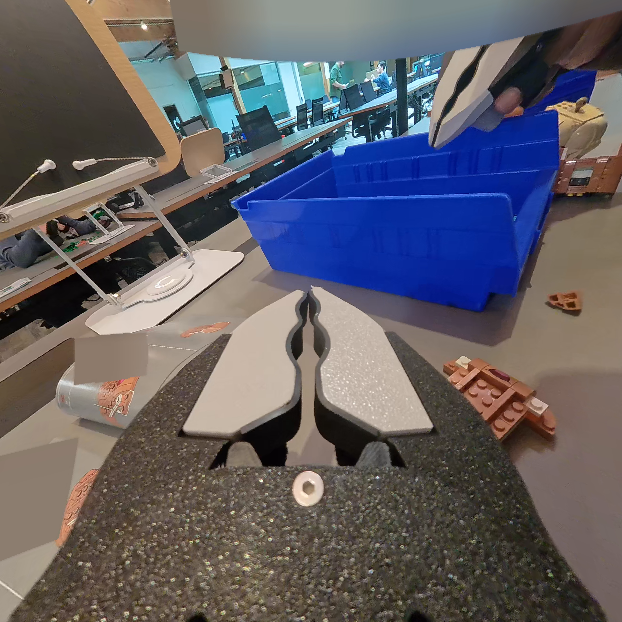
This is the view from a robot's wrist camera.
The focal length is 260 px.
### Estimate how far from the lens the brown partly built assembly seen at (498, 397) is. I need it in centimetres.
Around 14.6 cm.

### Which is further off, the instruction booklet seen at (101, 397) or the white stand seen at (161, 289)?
The white stand.

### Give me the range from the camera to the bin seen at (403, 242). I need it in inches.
Around 8.4 in.

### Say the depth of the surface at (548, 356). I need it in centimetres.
Around 17.5 cm.

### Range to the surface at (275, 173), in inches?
Around 85.0 in.

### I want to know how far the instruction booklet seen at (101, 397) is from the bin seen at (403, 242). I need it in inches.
Around 10.3 in.

